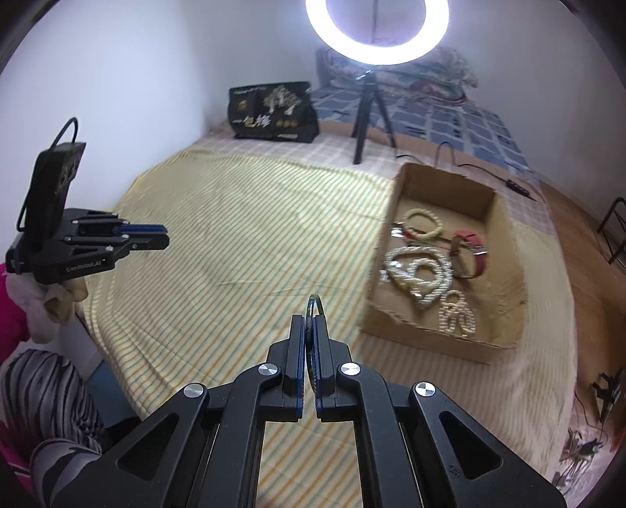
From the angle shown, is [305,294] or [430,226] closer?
[305,294]

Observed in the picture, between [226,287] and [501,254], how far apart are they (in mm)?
362

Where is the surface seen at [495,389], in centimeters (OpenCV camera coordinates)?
(20.2, 14.0, 17.2)

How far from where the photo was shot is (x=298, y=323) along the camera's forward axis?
108 millimetres

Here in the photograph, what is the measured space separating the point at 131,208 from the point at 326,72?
44.17 inches

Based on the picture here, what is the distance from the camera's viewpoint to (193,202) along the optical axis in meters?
0.41

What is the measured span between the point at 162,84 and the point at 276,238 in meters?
0.56

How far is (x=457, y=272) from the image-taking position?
0.26 meters

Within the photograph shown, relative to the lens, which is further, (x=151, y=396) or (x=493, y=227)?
(x=493, y=227)

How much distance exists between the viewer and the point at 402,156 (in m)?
0.46

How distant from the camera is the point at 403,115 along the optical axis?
27.93 inches

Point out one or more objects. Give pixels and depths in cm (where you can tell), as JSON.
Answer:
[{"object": "red strap", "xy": [469, 249]}, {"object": "box", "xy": [411, 331], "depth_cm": 18.9}, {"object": "dark blue bangle", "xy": [315, 304]}]

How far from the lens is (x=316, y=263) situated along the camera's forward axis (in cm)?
29.7

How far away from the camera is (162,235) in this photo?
8.13 inches

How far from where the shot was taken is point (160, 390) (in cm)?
20.2

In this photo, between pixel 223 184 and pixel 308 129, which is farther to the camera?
pixel 308 129

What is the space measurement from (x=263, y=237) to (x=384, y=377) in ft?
0.78

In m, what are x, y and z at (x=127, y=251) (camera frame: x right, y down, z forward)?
(-0.163, -0.008, 0.174)
